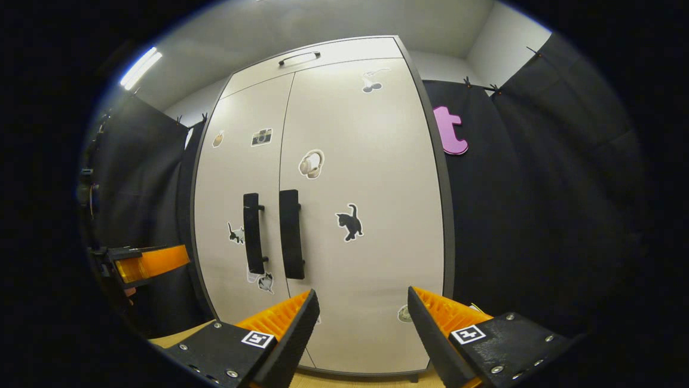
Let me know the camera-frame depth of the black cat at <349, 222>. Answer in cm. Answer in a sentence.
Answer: The black cat at <349, 222> has a depth from the camera of 28.0 centimeters.
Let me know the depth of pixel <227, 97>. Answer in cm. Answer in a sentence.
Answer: Pixel <227, 97> has a depth from the camera of 40.9 centimeters.
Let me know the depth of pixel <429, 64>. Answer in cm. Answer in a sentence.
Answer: Pixel <429, 64> has a depth from the camera of 124.6 centimeters.
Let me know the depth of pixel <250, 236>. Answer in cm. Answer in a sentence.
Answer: Pixel <250, 236> has a depth from the camera of 26.5 centimeters.
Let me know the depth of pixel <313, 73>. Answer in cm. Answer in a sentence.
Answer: Pixel <313, 73> has a depth from the camera of 35.0 centimeters.
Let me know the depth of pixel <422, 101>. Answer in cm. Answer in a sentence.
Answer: Pixel <422, 101> has a depth from the camera of 28.6 centimeters.
